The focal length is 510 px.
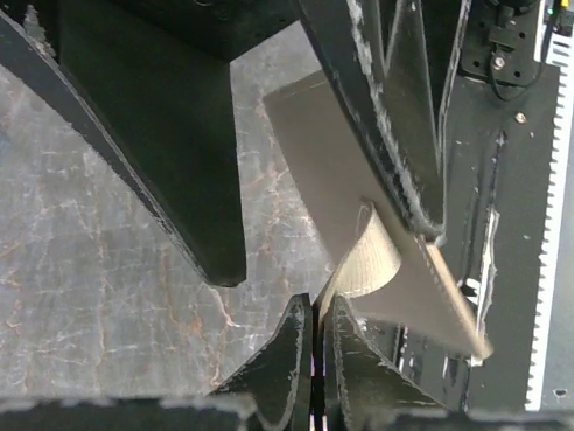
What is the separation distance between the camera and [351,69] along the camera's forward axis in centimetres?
9.6

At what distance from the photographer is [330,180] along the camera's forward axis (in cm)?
15.9

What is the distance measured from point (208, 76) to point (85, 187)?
0.29 metres

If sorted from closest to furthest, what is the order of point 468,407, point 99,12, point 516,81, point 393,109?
point 393,109
point 99,12
point 468,407
point 516,81

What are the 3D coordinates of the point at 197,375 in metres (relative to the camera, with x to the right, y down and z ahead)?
(-0.070, 0.127, 0.401)

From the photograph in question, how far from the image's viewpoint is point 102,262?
41.4 centimetres

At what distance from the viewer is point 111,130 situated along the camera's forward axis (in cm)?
13.6

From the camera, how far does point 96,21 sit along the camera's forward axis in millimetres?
144

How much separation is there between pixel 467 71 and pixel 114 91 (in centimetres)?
39.2

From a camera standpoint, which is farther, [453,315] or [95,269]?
[95,269]

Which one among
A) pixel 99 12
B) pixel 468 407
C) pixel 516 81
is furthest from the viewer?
pixel 516 81

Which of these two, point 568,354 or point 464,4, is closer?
point 464,4

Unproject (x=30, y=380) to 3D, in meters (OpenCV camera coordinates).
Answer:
(-0.195, 0.126, 0.394)

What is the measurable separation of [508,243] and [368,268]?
0.34 m

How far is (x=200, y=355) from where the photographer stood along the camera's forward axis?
0.40 metres

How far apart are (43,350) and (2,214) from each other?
0.11m

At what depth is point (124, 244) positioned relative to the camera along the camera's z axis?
1.371 ft

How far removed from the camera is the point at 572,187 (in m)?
0.45

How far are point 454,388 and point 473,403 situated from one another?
0.02 m

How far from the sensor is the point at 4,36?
131mm

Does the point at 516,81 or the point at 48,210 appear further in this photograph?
the point at 516,81

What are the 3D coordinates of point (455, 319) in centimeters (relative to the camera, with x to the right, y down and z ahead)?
(5.3, 3.3, 15.4)

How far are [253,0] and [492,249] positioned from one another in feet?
1.14
